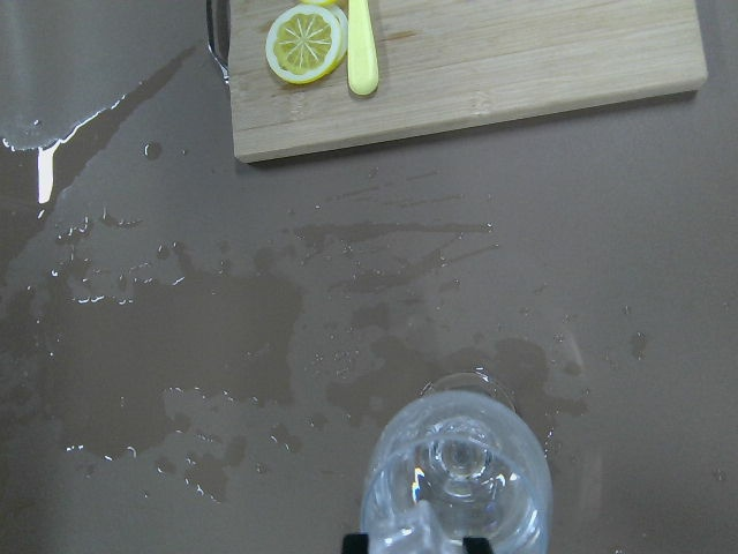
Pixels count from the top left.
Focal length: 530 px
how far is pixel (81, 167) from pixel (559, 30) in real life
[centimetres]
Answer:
About 39.1cm
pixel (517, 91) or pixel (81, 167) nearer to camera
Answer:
Pixel (517, 91)
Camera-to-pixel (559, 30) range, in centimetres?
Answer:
About 36.2cm
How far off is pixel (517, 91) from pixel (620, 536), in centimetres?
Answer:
About 30.1cm
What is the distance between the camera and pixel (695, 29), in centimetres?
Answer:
About 34.4cm
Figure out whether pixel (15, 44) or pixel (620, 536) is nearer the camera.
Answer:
Pixel (620, 536)
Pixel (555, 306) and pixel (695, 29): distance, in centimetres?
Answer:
About 20.1cm
